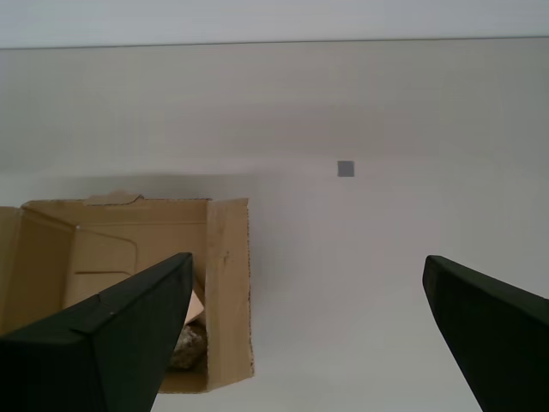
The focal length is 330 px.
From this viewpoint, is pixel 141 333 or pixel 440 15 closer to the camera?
pixel 141 333

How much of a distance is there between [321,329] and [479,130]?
381 mm

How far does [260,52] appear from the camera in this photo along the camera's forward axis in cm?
56.1

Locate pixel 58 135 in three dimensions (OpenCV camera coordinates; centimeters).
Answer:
(-36.0, -11.7, 53.4)

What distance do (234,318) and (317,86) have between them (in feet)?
1.291

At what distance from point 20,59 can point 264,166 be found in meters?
0.479

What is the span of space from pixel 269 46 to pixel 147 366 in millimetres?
576

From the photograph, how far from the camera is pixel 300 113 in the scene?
1.726 ft

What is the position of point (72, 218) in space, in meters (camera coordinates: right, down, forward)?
(-0.279, 0.015, 0.441)

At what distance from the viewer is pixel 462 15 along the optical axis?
0.512 meters

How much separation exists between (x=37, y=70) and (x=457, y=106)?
70.3 cm

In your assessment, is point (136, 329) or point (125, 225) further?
point (125, 225)

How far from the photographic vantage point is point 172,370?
1.345ft

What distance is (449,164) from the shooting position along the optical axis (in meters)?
0.495

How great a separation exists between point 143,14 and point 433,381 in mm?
665

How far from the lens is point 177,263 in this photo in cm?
9.6

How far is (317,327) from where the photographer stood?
441 millimetres

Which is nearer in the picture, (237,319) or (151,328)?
(151,328)

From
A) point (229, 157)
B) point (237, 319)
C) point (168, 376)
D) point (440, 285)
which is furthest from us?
point (229, 157)

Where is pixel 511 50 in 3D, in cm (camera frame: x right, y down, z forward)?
(37.9, -25.9, 54.5)

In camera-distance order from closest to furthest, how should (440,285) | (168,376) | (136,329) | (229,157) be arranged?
(136,329), (440,285), (168,376), (229,157)

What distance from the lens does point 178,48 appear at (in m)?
0.568

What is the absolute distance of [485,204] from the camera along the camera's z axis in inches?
18.75
